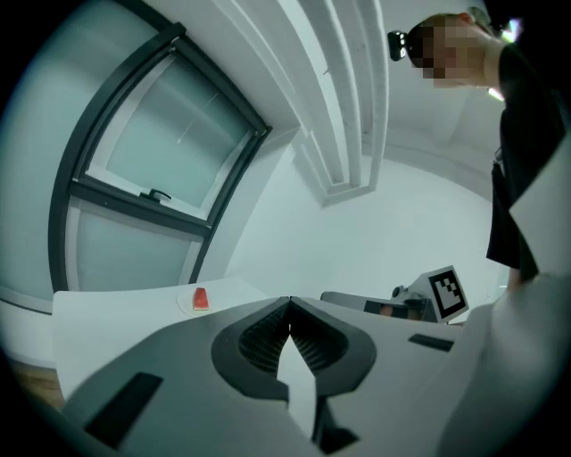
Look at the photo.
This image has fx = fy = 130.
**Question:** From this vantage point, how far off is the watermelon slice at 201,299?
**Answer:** ~0.371m

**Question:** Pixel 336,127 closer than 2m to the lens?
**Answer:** yes

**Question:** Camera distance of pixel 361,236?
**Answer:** ~1.280m

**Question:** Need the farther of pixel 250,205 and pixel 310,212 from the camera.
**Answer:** pixel 310,212

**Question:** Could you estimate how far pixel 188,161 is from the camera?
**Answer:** ~0.619m

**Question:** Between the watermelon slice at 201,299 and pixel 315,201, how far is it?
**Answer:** ~1.298m

